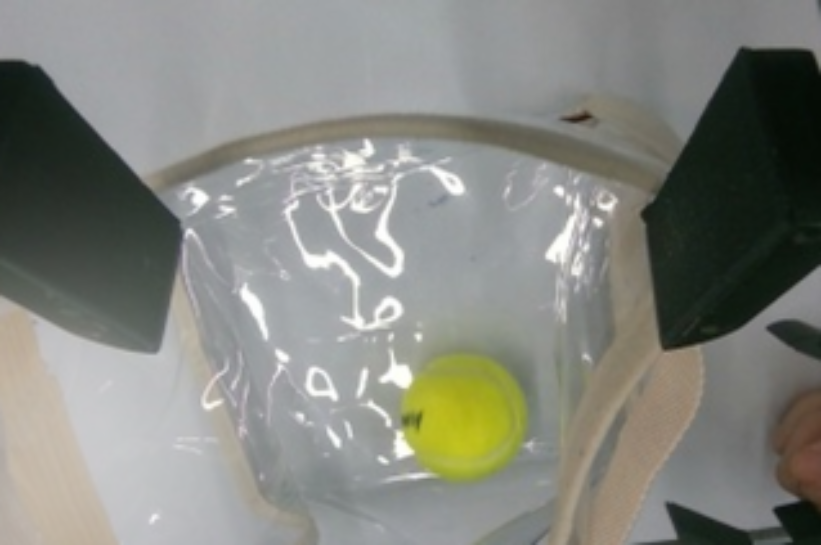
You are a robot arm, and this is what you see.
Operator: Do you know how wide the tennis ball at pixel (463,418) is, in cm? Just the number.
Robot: 6.7
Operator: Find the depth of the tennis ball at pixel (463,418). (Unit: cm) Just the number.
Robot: 28.6
